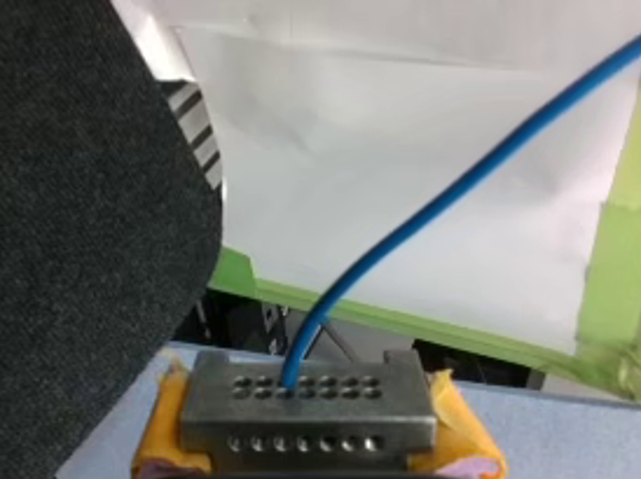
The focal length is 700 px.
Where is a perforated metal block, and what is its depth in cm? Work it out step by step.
Pixel: (354, 419)
Edges: (183, 413), (431, 410)
Apparent size = sqrt((431 - 183)**2 + (413 - 410)**2) = 248 px
True size ~ 4.0 cm
Depth = focal length * true size / apparent size = 700 * 4.0 / 248 = 11.3 cm
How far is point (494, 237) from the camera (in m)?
0.41
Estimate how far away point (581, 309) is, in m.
0.42
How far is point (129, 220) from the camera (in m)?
0.47
